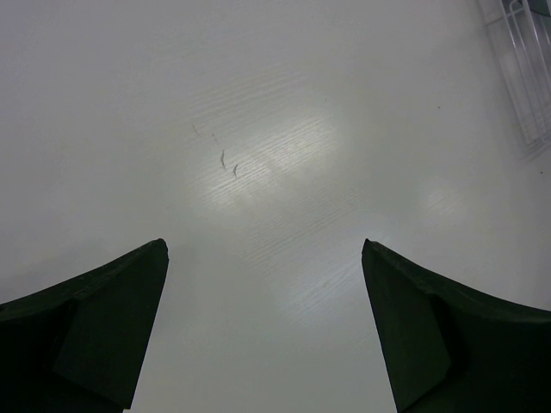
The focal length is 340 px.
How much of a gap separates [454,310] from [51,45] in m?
0.357

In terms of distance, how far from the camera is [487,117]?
1.598 feet

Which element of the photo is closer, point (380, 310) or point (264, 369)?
point (380, 310)

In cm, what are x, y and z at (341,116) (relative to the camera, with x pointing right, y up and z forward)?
(7.3, 10.6, 39.5)

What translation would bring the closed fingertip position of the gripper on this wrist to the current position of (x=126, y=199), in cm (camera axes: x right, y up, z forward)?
(-13.1, 2.5, 15.5)

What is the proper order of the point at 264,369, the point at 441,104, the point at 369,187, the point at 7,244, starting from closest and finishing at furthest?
the point at 7,244 → the point at 264,369 → the point at 369,187 → the point at 441,104

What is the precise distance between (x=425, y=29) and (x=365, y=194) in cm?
24.1

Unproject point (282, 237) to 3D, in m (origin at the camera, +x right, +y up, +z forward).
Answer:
(0.004, -0.034, 0.366)

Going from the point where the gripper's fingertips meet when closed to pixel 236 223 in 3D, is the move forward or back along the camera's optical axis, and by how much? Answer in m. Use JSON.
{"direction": "forward", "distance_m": 0.197}

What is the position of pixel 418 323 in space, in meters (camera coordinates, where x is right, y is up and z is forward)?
(0.038, -0.032, 0.091)

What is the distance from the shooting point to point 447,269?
1.491ft

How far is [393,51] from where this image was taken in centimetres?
42.5

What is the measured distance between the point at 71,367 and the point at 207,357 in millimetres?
276

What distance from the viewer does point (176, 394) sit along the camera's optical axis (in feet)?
1.057

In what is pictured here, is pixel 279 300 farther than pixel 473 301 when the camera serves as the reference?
Yes

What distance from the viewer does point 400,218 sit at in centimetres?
42.6

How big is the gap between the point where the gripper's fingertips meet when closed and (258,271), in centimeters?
21.2

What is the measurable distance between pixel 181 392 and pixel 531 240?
0.543m

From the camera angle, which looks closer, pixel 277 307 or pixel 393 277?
pixel 393 277

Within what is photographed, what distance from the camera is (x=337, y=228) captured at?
39.1cm

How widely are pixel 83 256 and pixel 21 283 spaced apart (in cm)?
4.9

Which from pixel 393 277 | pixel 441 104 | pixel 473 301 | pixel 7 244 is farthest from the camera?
pixel 441 104

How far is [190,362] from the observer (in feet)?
1.074

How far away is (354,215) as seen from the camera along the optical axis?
0.400m

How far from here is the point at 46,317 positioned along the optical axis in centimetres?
7.3

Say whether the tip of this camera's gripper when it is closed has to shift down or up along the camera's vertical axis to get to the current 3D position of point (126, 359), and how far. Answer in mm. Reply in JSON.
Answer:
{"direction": "down", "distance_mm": 32}

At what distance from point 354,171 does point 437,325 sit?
0.332 m
